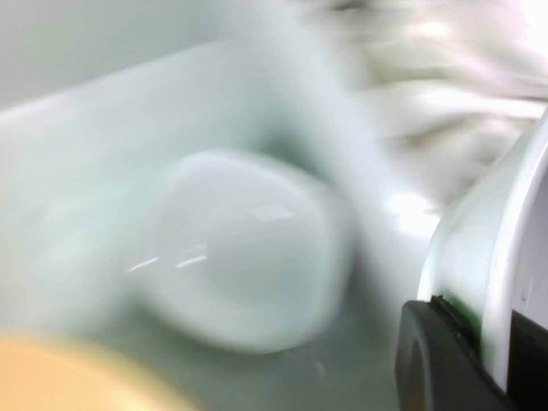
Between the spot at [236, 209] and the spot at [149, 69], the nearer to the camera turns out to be the spot at [236, 209].
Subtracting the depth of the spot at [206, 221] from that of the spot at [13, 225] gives 2.7 inches.
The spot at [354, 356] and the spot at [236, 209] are 5.7 inches apart.
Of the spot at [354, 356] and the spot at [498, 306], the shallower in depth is the spot at [498, 306].
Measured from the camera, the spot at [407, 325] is 4.7 inches away.
